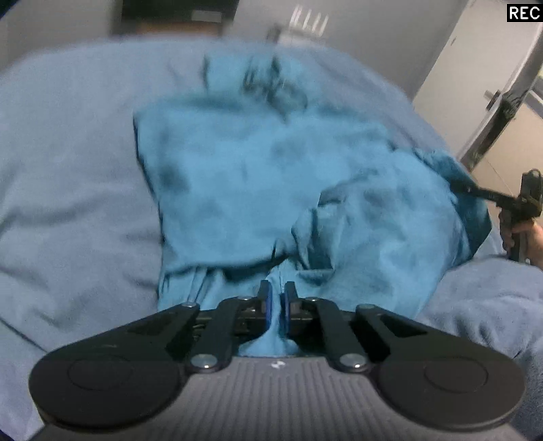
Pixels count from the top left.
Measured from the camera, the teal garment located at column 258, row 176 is 14 inches away.
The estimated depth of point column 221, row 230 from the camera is 10 inches.
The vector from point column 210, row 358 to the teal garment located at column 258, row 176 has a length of 12 inches.
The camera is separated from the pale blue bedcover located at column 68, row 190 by 9 inches.
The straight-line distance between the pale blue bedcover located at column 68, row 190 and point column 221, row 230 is 8 inches.
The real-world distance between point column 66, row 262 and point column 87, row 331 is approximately 3 inches.
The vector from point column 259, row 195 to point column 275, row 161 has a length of 4 inches.
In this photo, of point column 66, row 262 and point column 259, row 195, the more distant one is point column 259, row 195.
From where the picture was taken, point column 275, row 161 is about 16 inches away.
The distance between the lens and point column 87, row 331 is 7 inches.
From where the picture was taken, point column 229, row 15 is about 45 inches away.
